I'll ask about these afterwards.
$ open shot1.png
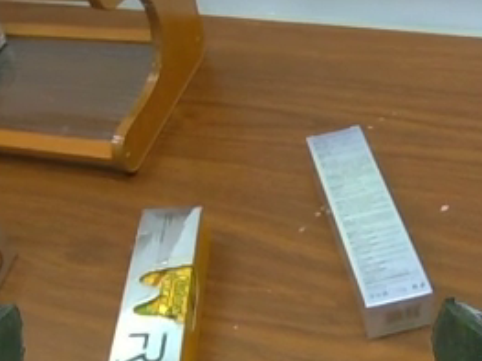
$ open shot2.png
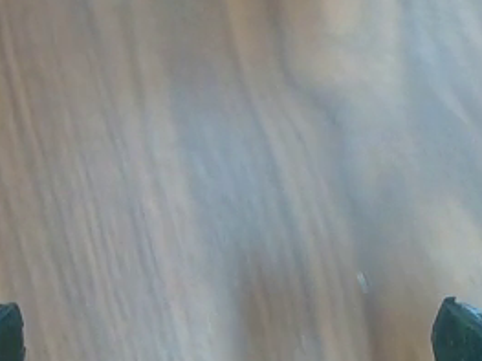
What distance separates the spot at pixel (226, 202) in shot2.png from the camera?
approx. 26.4 cm

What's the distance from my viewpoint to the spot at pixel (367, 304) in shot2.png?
approx. 24.8 cm

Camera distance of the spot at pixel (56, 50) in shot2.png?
approx. 28.9 cm

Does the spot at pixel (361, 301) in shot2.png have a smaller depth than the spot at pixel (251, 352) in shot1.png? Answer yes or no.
yes

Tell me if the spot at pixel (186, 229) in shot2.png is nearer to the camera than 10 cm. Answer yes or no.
no

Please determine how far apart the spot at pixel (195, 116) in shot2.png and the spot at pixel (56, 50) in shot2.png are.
approx. 6.5 cm

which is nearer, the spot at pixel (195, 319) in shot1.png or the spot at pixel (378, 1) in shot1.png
the spot at pixel (195, 319) in shot1.png

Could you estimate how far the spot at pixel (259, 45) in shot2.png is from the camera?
approx. 27.1 cm

